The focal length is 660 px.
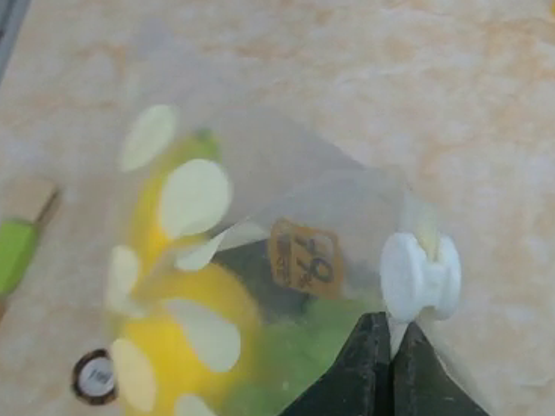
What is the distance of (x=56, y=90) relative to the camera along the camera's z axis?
1.946 feet

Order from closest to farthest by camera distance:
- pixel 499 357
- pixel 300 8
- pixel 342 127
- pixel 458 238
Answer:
pixel 499 357 < pixel 458 238 < pixel 342 127 < pixel 300 8

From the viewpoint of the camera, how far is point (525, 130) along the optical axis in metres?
0.52

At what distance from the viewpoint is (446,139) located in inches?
20.82

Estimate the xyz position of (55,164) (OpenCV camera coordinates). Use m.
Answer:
(-0.174, -0.034, 0.563)

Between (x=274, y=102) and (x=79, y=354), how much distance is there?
0.25 meters

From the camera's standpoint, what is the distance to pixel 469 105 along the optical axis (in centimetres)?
54.0

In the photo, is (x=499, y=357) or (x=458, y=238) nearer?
(x=499, y=357)

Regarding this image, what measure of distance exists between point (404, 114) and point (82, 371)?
31.7 centimetres

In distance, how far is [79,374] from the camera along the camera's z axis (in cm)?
48.6

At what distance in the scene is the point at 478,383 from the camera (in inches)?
17.50

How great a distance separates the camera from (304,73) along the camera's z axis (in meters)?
0.57

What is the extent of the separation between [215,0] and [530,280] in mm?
370

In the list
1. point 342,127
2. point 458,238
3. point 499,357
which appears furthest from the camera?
point 342,127

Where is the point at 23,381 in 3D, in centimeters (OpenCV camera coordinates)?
(-17.7, 12.4, 49.1)

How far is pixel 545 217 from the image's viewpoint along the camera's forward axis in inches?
19.28

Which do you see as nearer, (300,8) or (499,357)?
(499,357)

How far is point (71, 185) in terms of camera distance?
0.55 metres

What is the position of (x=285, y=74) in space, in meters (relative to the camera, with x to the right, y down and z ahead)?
(0.009, -0.113, 0.574)

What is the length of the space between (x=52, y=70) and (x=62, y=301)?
20.9 centimetres

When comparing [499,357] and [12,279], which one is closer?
[499,357]

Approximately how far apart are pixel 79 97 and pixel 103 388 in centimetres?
24.7

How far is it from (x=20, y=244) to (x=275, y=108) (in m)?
0.22
